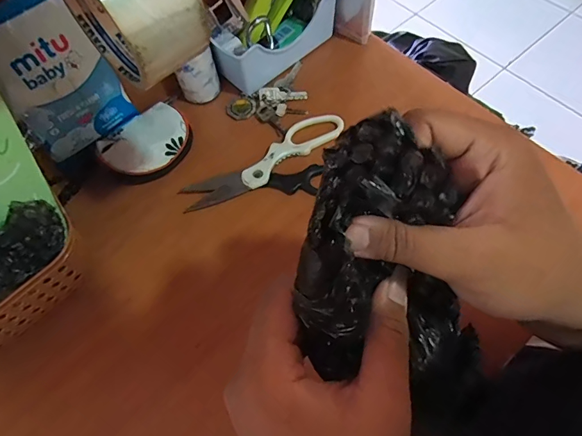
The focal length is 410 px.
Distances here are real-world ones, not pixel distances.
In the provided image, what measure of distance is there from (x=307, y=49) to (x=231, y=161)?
18.8cm

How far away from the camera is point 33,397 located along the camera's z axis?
1.207 ft

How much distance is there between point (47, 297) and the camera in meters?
0.358

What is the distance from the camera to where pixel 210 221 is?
432mm

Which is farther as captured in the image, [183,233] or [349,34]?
[349,34]

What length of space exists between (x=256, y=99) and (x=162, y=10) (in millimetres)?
288

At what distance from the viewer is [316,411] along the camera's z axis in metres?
0.172

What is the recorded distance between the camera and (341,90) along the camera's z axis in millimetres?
514

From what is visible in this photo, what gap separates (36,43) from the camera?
36.6 cm

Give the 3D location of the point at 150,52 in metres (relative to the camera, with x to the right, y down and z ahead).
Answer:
(-0.077, -0.090, 0.226)

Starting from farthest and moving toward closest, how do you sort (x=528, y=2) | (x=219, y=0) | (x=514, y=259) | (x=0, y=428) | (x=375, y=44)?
(x=528, y=2)
(x=375, y=44)
(x=219, y=0)
(x=0, y=428)
(x=514, y=259)

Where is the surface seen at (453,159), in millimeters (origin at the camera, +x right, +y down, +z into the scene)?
(74, -27, 188)

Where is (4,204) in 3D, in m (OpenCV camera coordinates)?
(-0.238, -0.011, 0.342)

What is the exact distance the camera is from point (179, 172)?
0.467 m

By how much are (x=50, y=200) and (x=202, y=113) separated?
20.9cm

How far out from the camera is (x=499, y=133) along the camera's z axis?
0.605 feet

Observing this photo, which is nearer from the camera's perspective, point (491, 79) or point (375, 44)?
point (375, 44)

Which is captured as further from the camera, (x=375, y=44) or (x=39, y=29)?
(x=375, y=44)

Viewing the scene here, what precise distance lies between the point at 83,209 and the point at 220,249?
0.540 feet

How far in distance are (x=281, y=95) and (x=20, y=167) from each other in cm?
28.5

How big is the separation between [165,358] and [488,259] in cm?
31.2

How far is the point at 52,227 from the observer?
1.085 feet

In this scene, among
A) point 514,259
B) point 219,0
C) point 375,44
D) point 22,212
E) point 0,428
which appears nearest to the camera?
point 514,259
